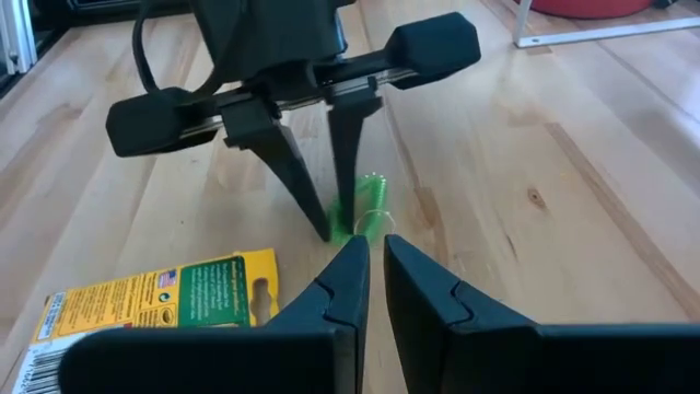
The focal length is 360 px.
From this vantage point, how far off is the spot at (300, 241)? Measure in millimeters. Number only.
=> 212
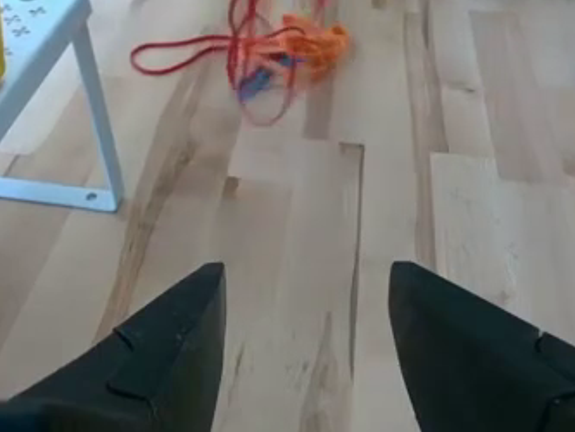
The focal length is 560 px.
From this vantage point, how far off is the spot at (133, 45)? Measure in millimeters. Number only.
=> 456
